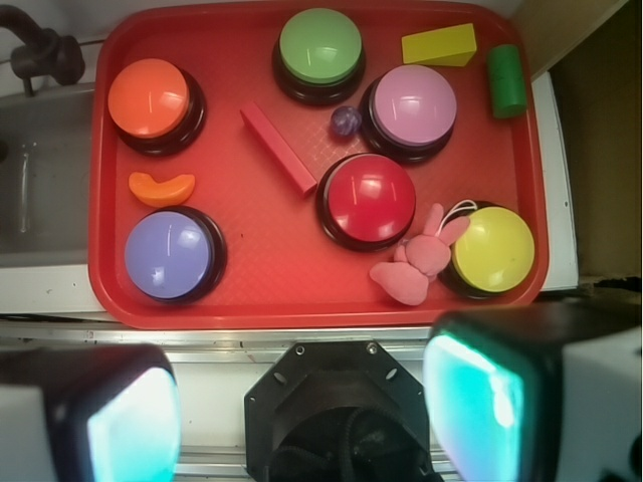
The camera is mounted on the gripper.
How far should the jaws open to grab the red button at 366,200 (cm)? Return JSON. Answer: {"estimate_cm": 8.1}
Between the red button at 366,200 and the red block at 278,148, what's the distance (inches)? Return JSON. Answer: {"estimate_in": 3.4}
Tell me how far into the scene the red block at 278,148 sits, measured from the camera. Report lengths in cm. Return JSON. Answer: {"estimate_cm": 28.0}
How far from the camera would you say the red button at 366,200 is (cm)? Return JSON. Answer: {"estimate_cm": 26.7}
